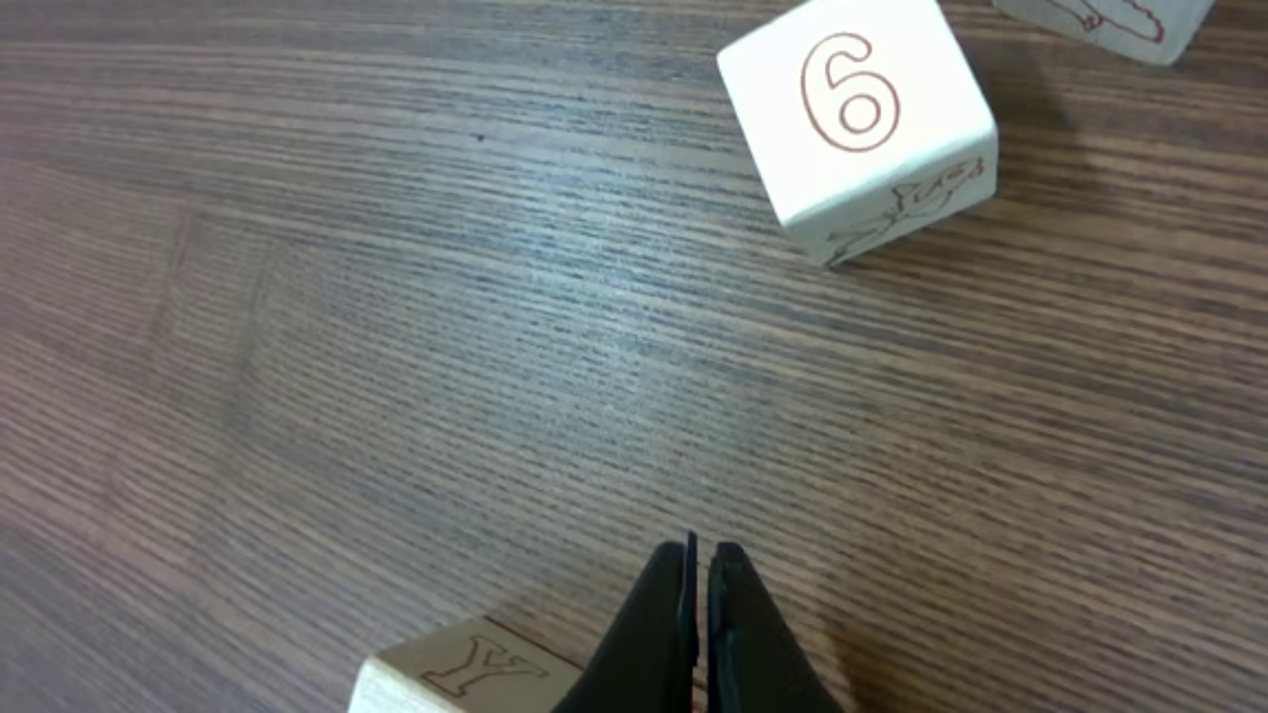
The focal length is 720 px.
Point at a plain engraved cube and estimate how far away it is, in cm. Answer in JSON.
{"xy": [848, 78], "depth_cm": 9.8}
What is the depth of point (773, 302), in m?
0.13
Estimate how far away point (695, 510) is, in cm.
12.9
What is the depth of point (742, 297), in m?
0.13
